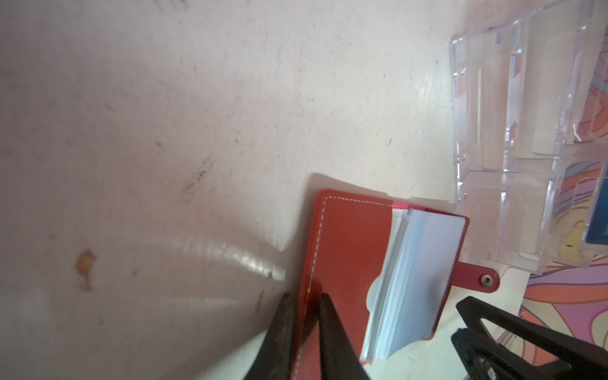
Say which is more distant from the camera: the surface at (409,155) or the surface at (536,181).
Answer: That's the surface at (536,181).
Say which is more distant from the camera: the surface at (290,22) or the surface at (554,86).
Answer: That's the surface at (554,86).
Say which is more distant from the camera: the surface at (445,41) or the surface at (133,355).
Answer: That's the surface at (445,41).
From the viewpoint of this shot, is the surface at (192,294) under 5 in away?
Answer: Yep
